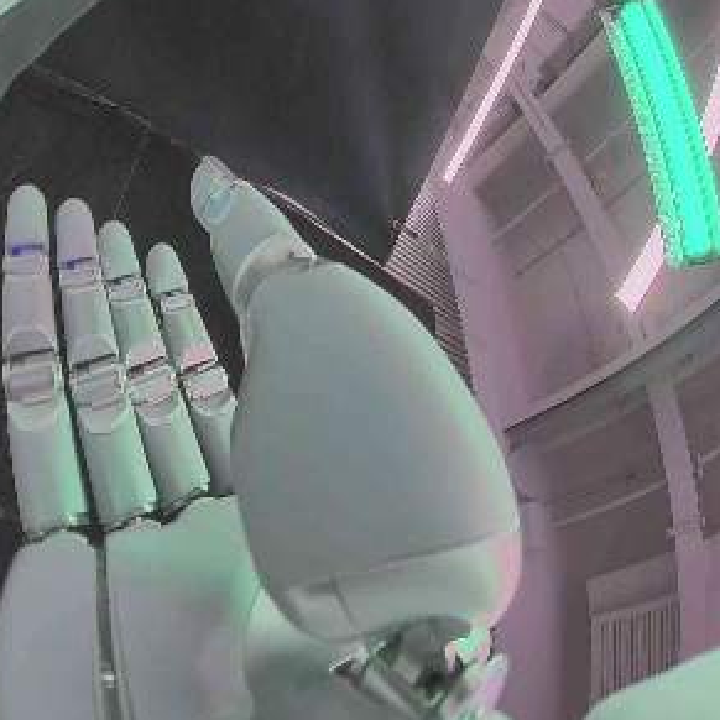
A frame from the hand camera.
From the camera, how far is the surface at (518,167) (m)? 2.568 metres or so.
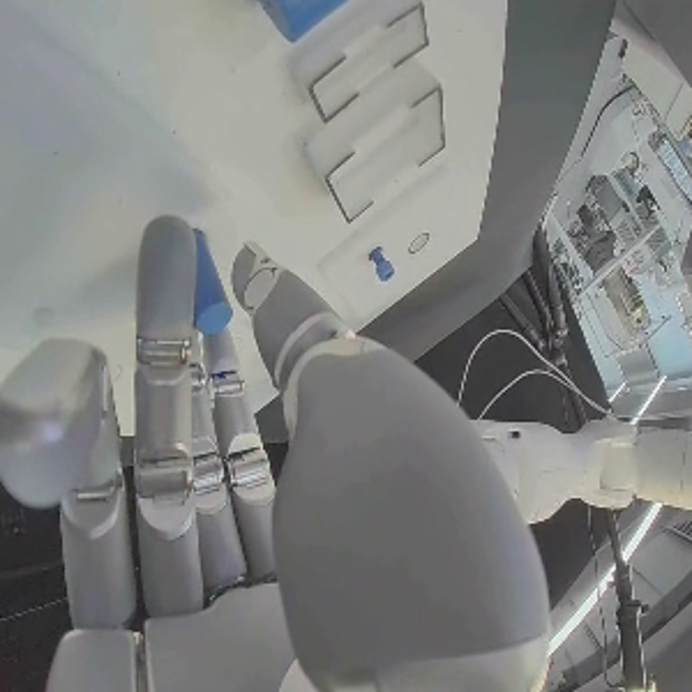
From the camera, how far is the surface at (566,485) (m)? 0.342 metres or so.
